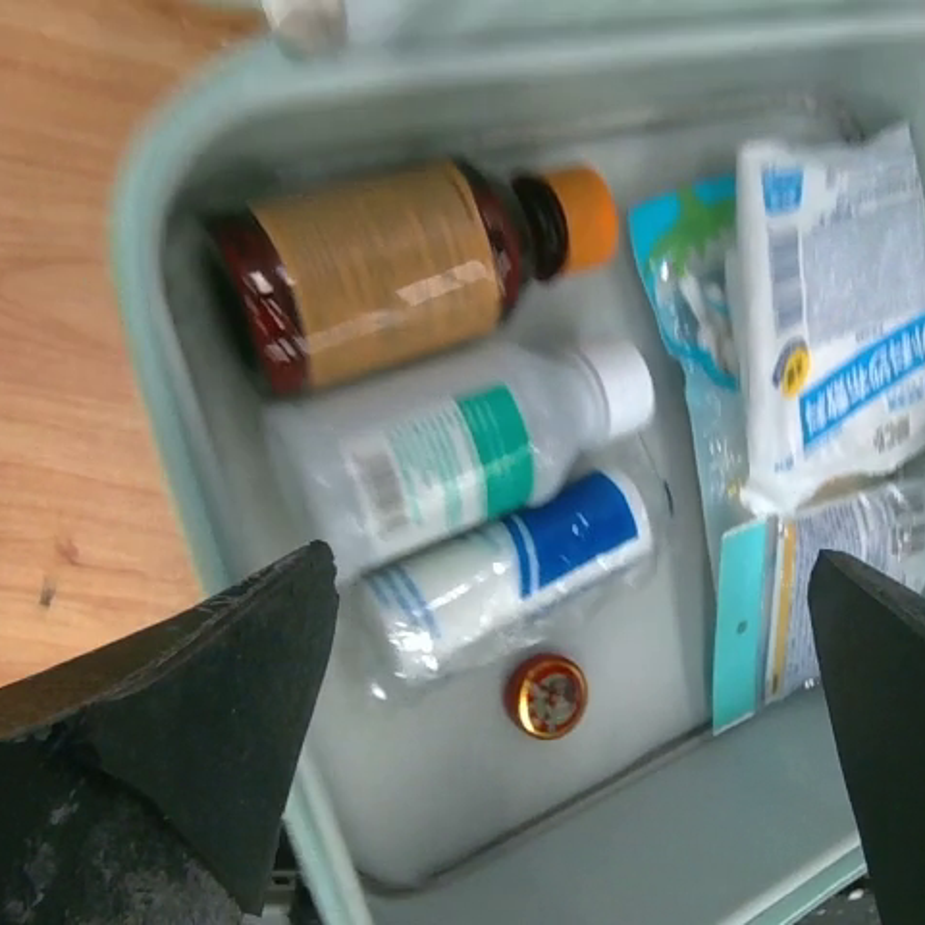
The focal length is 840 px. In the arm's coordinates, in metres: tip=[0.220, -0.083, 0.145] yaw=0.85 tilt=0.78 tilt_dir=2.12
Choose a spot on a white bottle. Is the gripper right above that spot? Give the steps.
White bottle: pixel (413, 453)
Spot straight below the gripper: (494, 494)
Offset right in the picture ≈ -0.021 m
Offset up in the picture ≈ 0.011 m
Picture right, in the arm's axes = (cos(yaw), sin(yaw)) = (cos(0.85), sin(0.85)) = (0.660, 0.751)
Picture up, in the arm's axes = (-sin(yaw), cos(yaw)) = (-0.751, 0.660)
Move = offset right · picture right + offset up · picture up = -0.021 · (0.660, 0.751) + 0.011 · (-0.751, 0.660) = (-0.022, -0.009) m
Target = tip + move = (0.220, -0.083) + (-0.022, -0.009) = (0.198, -0.092) m
Length of the move = √((-0.022)² + (-0.009)²) = 0.024 m
Lined up (within 0.02 m)? 0.024 ≥ 0.02, so no
